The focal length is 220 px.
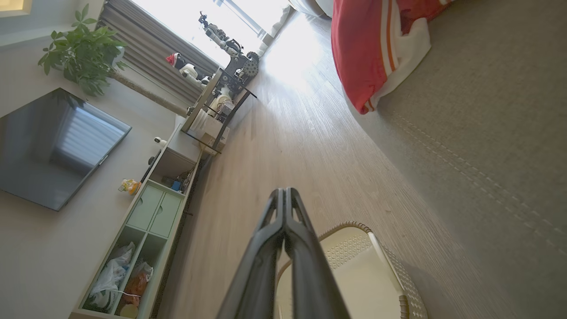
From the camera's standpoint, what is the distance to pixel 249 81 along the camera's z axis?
3230 mm

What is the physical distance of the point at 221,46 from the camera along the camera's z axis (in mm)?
2975

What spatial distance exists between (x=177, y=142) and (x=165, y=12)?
2362 millimetres

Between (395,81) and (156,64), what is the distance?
4.07m

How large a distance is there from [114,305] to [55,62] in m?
3.09

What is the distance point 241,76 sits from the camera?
324.4 centimetres

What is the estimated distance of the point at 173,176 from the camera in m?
2.37

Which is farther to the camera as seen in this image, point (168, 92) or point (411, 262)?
point (168, 92)

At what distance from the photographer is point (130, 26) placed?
3.21 m

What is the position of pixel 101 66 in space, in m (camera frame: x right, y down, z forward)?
(-2.351, -1.206, 2.789)

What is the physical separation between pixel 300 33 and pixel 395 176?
211.7cm

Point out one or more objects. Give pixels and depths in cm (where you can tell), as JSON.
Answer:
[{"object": "plant", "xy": [79, 52], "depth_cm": 269.2}, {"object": "low cabinet", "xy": [155, 212], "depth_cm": 166.4}, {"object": "garment", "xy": [372, 49], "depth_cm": 27.2}, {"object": "television", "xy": [52, 146]}, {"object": "basket", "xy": [354, 274], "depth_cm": 49.0}]

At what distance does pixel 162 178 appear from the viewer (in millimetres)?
2349

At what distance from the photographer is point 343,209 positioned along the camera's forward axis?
68.4 cm

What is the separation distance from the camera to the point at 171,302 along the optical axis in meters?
1.46

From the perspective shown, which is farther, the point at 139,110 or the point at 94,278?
the point at 139,110

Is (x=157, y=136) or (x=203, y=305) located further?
(x=157, y=136)

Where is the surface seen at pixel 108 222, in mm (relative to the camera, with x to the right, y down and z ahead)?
(-1408, 515, 1753)
